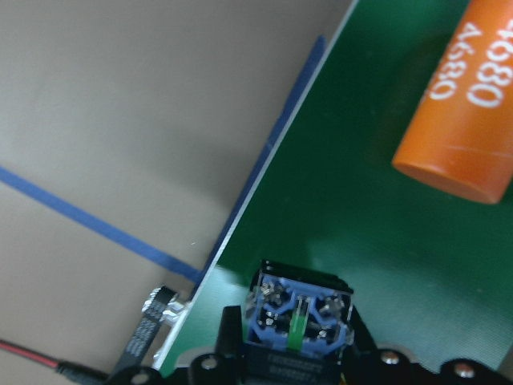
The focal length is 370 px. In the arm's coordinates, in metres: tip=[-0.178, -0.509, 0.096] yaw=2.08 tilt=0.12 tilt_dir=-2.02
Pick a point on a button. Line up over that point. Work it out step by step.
Button: at (298, 317)
Where the gripper would land: (287, 327)
Gap right in the image ~ 0.005 m
Gap up in the image ~ 0.012 m
Image right, in the arm's axes = (cos(yaw), sin(yaw)) = (cos(2.08), sin(2.08)) = (-0.487, 0.873)
Image up, in the arm's axes = (-sin(yaw), cos(yaw)) = (-0.873, -0.487)
Move = gap right * image right + gap up * image up = 0.005 * (-0.487, 0.873) + 0.012 * (-0.873, -0.487) = (-0.013, -0.001) m
New position = tip + move = (-0.178, -0.509) + (-0.013, -0.001) = (-0.191, -0.510) m
Distance to move = sqrt((-0.013)**2 + (-0.001)**2) = 0.013 m
Lined up before the move (within 0.02 m)? 0.013 < 0.02, so yes
